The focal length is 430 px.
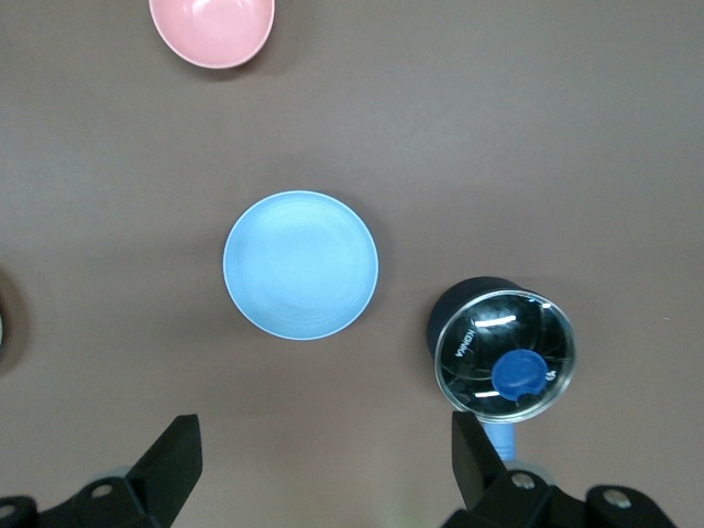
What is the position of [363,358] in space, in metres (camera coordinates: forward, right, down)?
(0.593, 0.012, 0.128)

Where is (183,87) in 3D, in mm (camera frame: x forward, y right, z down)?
(522, -212, -220)

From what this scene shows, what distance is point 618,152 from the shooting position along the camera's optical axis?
539 millimetres

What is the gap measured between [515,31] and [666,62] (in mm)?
190

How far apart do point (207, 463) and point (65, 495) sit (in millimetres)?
219

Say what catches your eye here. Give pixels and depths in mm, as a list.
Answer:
- blue plate (300, 265): 565 mm

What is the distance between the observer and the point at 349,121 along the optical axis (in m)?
0.532

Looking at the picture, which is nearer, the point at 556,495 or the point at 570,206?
the point at 556,495

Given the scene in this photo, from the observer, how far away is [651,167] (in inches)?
21.38

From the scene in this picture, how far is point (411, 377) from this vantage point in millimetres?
598

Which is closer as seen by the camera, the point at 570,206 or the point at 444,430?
the point at 570,206

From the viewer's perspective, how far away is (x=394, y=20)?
1.666 feet

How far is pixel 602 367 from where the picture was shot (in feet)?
1.960

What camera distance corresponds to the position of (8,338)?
579 millimetres

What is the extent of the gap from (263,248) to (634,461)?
2.046 feet

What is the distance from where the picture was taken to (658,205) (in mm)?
553

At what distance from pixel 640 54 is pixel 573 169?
0.154 m

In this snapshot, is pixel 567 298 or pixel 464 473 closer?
pixel 464 473
